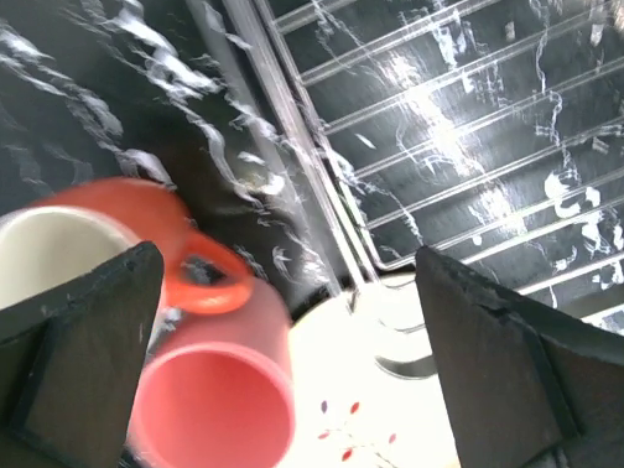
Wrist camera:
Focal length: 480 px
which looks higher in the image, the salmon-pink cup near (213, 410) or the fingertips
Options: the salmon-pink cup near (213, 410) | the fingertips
the fingertips
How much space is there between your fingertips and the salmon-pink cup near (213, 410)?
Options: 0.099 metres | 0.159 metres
0.159 metres
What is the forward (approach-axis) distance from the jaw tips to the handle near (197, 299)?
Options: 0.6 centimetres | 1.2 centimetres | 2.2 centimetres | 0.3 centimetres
2.2 centimetres
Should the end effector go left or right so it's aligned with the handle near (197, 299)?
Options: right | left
left
